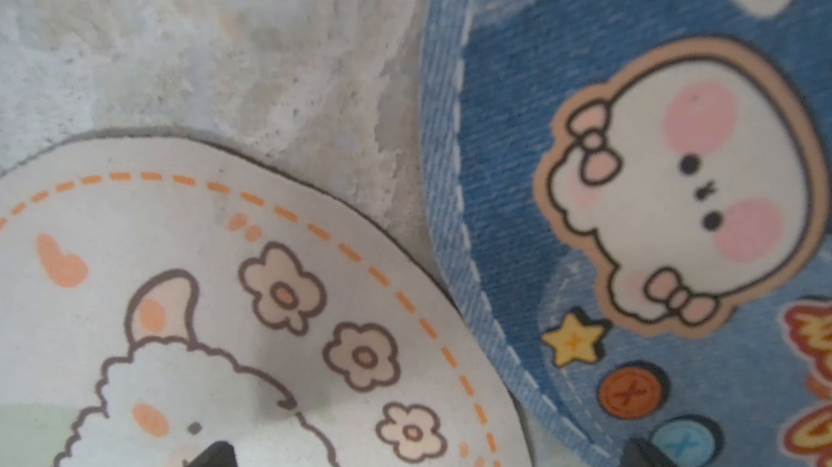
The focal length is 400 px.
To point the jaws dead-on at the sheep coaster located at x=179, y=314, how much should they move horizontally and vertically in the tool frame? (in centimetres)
Go 6.1 cm left and 2.5 cm up.
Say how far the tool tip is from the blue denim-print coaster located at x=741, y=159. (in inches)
I estimate 3.3 in.
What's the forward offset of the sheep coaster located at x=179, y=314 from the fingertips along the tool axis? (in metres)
0.015 m ahead.
